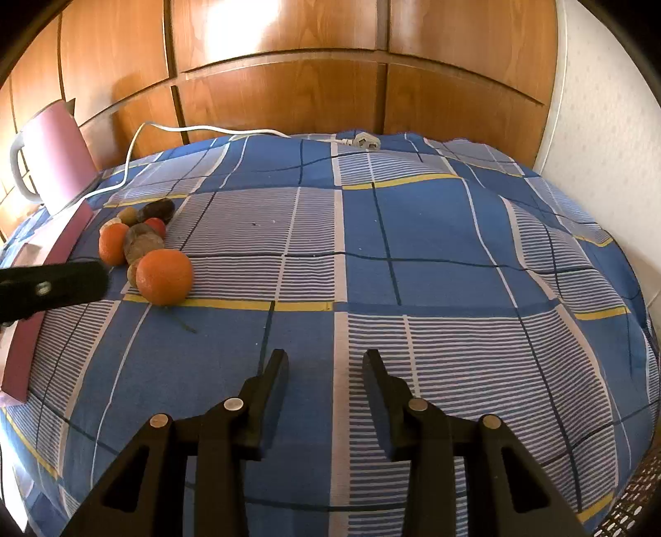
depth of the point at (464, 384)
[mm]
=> 114 millimetres.
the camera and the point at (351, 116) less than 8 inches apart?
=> No.
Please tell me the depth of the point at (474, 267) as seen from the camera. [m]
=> 0.174 metres.
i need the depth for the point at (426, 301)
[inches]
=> 6.0 inches.
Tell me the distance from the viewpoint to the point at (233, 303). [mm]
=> 152 millimetres.
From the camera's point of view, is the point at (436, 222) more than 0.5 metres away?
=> No.
